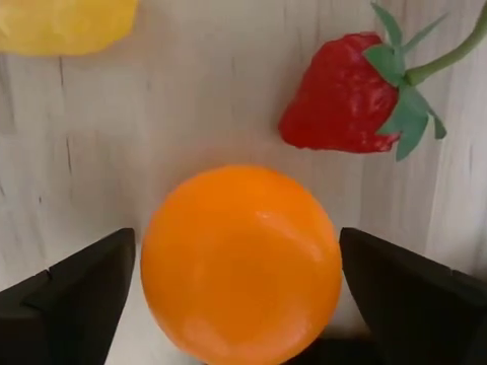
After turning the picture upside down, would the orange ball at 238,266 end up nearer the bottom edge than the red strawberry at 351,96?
no

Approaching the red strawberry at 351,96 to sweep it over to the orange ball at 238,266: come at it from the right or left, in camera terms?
right

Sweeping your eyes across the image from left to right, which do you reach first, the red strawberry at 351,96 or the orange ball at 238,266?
the orange ball

